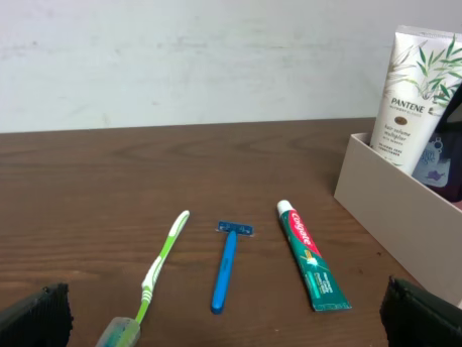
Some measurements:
**Relative move from jaws to the green toothbrush? Measure in m.**
0.075 meters to the left; 0.141 meters down; 0.099 meters forward.

**Can you confirm the white tube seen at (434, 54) lies to the right of the end effector?**
Yes.

**In the robot's wrist image, does the tool tip move up or down to aim at the white tube?**
Up.

